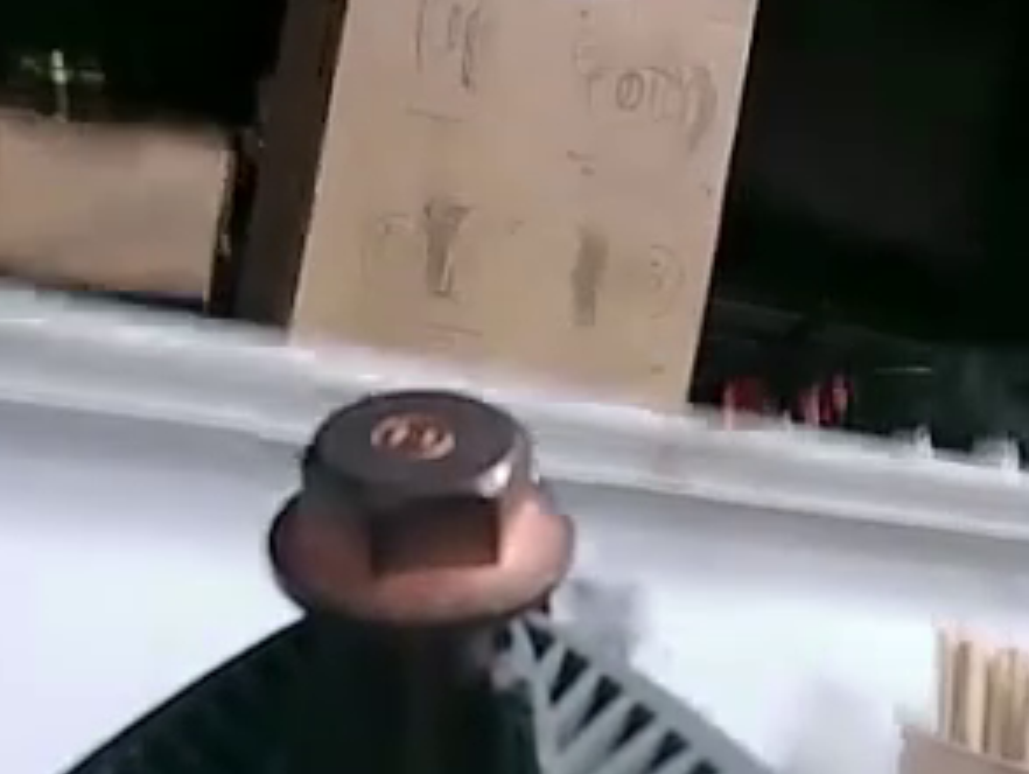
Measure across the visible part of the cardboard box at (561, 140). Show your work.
True size ≈ 24.1 cm
Endpoints: (271, 86), (725, 172)
Size in the image = √((725 − 271)² + (172 − 86)²) = 462 px
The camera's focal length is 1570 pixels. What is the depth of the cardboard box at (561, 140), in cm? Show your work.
Distance from the camera = focal length × true size ÷ size in the image = 1570 × 24.1 ÷ 462 = 81.9 cm
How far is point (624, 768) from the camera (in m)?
0.106
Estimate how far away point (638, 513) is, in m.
0.704
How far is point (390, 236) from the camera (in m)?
0.762
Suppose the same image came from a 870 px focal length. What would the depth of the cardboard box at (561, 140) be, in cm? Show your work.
Distance from the camera = focal length × true size ÷ size in the image = 870 × 24.1 ÷ 462 = 45.4 cm
